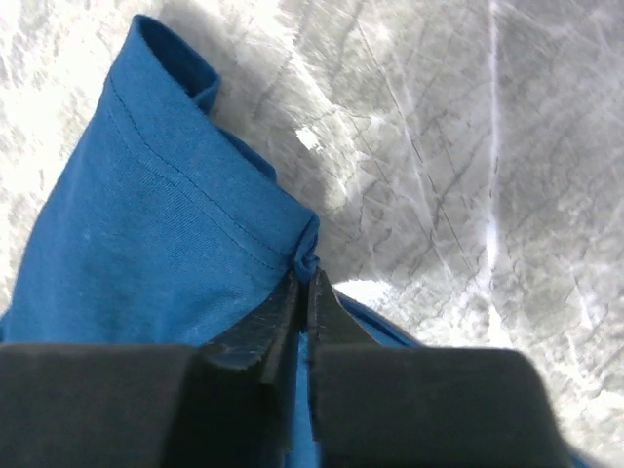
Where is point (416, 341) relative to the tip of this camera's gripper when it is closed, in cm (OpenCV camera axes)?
(4.5, 2.6, 0.6)

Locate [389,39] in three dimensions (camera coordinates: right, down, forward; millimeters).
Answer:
(21, -57, 112)

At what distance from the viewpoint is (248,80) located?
126mm

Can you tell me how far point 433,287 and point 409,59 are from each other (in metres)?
0.079

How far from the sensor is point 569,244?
0.126 meters

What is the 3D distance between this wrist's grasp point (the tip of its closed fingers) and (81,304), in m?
0.108

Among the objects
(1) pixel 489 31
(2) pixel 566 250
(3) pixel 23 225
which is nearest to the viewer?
(1) pixel 489 31

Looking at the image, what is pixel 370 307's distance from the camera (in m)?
0.153

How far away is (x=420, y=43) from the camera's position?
111mm

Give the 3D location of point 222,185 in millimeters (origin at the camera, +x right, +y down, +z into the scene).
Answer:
(-34, -16, 134)

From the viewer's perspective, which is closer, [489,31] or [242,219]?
[489,31]

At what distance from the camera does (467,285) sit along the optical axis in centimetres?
14.0

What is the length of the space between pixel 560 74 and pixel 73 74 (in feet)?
0.528

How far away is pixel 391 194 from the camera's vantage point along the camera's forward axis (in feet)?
0.433

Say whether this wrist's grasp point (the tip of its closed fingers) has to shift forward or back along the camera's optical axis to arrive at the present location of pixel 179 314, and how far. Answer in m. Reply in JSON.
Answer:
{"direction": "forward", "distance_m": 0.021}

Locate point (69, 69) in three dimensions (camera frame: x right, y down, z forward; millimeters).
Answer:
(-91, -59, 137)

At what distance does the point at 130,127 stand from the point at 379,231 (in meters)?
0.093

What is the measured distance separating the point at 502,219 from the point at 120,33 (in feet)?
0.470

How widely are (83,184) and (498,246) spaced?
15.6 centimetres

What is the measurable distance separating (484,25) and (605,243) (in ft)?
0.260

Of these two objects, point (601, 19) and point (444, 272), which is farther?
point (444, 272)

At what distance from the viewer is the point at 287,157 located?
0.134 m

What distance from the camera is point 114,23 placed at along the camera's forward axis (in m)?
0.127

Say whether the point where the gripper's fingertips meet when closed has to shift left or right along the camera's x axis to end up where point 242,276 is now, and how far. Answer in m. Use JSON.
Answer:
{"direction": "left", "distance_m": 0.025}

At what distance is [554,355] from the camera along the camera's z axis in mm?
145

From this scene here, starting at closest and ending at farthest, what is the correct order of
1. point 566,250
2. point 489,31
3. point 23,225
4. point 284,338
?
1. point 284,338
2. point 489,31
3. point 566,250
4. point 23,225
